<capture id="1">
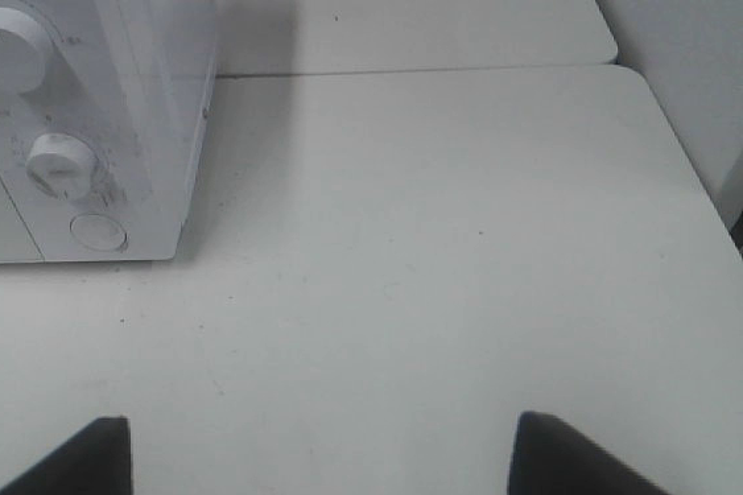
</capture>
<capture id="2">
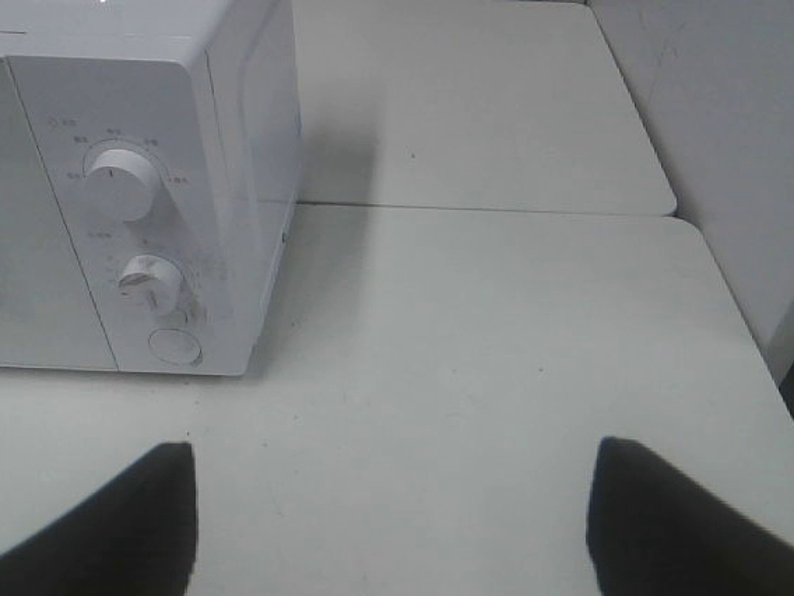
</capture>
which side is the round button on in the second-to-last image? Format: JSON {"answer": "left"}
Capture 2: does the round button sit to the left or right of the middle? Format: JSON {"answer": "left"}
